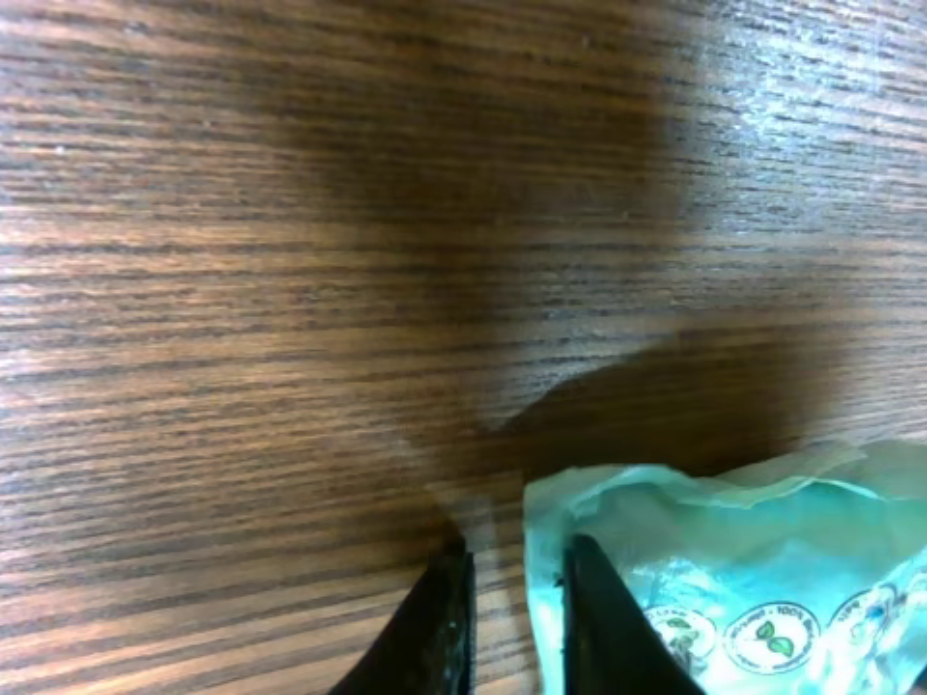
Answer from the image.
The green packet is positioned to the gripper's right.
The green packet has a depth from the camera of 3.7 inches.
